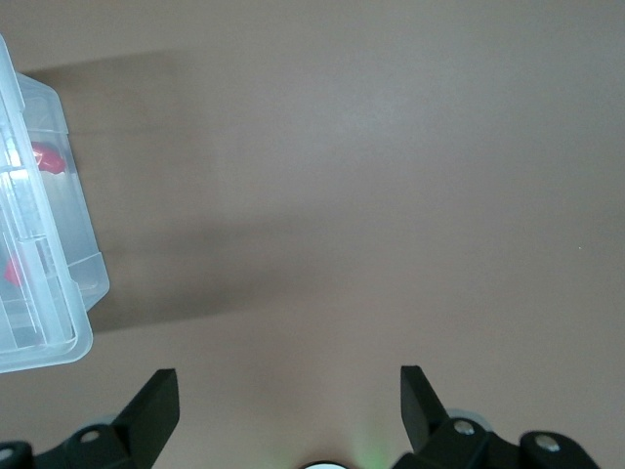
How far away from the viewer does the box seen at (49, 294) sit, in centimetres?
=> Looks like 48.1 cm.
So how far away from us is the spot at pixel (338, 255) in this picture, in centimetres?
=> I'd estimate 61.5 cm.
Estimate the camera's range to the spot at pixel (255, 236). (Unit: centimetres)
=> 60.9 cm.
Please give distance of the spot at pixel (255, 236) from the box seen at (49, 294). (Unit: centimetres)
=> Approximately 28.7 cm.
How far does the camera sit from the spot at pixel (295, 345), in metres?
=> It's 0.645 m away.
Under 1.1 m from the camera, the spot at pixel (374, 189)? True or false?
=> true
